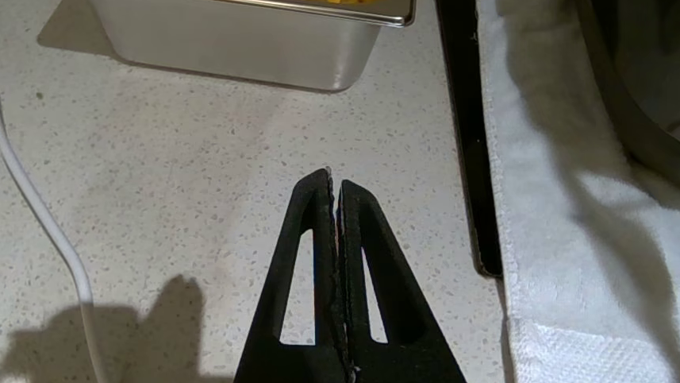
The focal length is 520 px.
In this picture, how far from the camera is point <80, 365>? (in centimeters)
26.9 cm
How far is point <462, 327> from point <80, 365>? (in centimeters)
22.2 cm
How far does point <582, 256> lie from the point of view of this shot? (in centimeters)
35.1 cm
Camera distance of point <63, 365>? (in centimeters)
26.7 cm
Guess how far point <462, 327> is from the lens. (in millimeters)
316 mm
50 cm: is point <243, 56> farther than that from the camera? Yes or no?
No
